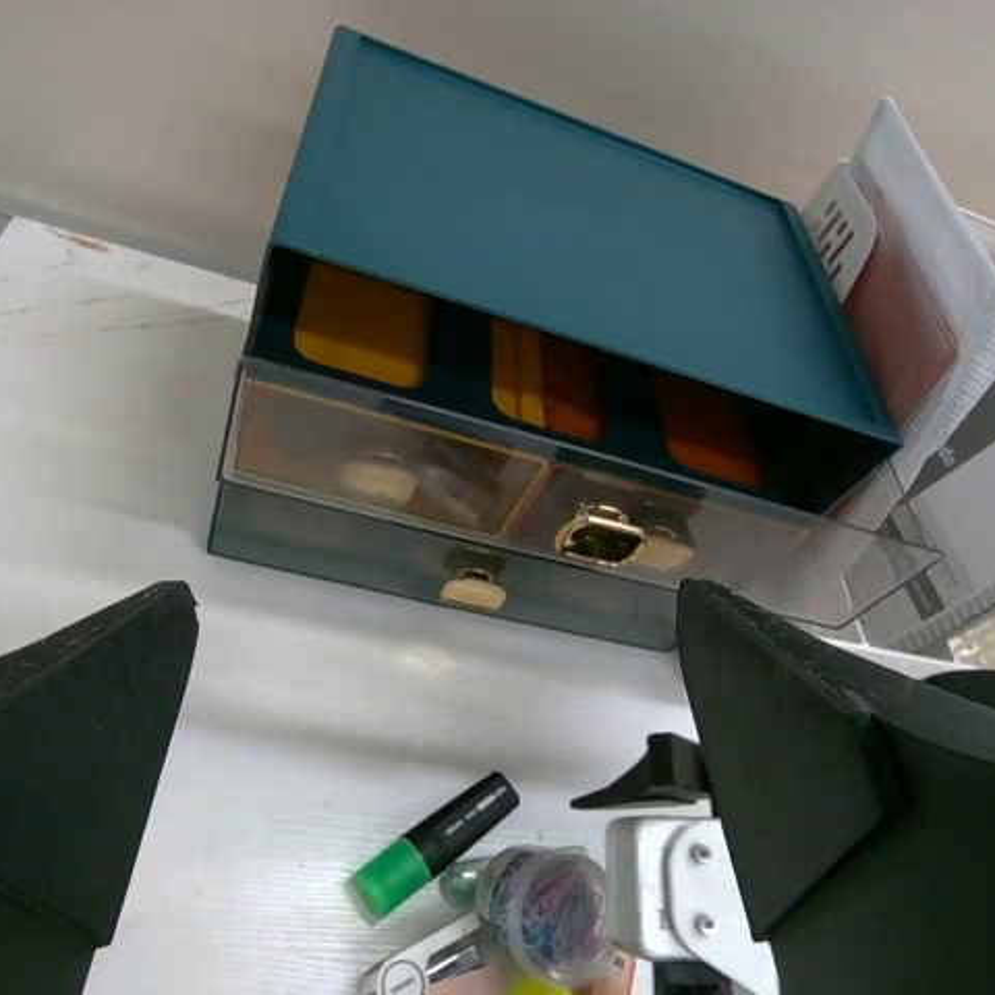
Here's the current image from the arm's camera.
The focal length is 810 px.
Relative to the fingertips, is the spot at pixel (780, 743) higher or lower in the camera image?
lower
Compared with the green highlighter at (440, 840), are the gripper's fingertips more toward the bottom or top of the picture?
top
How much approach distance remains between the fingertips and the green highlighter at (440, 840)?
5.2 centimetres
